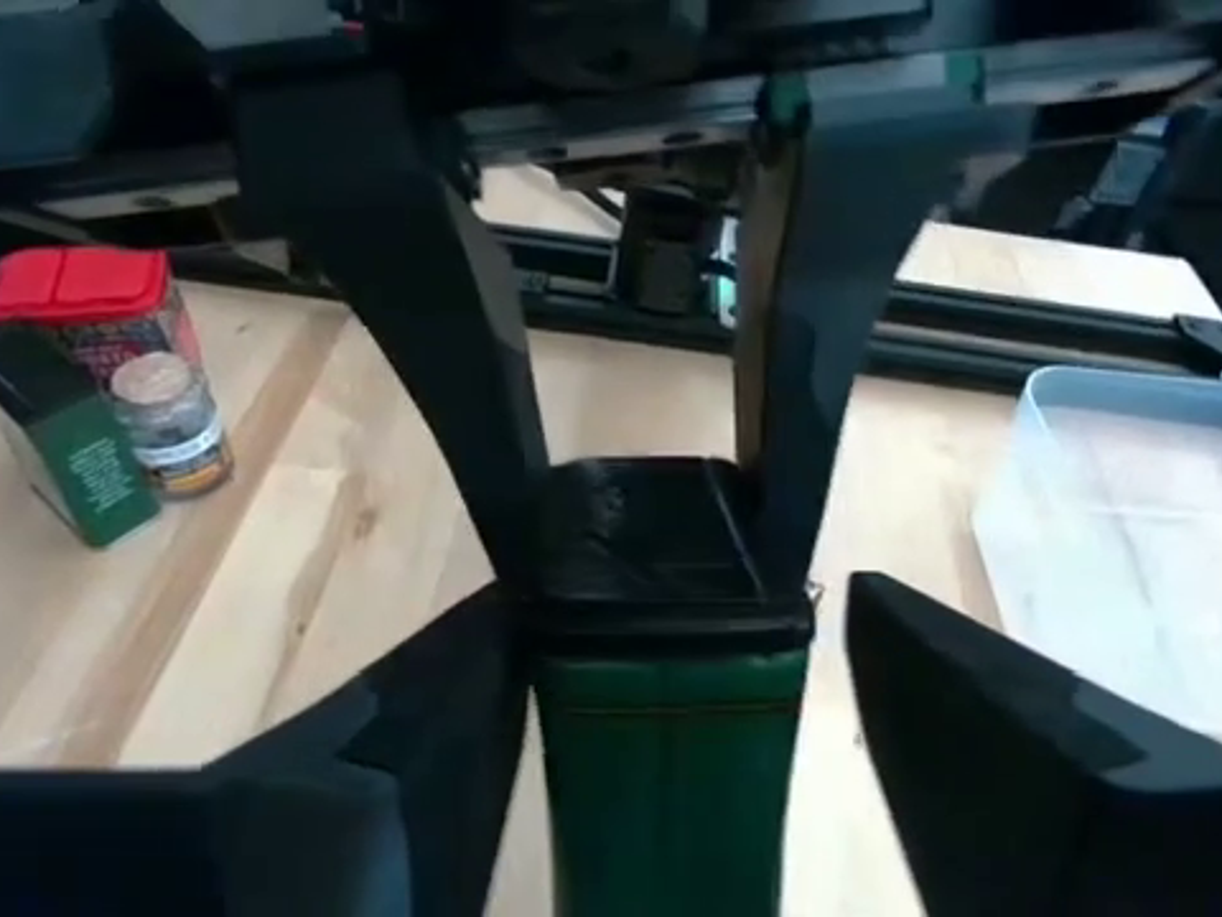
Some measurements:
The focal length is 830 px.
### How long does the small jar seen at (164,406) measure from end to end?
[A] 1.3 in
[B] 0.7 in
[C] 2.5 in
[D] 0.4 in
C

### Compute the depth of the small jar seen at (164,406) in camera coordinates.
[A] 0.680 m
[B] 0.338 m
B

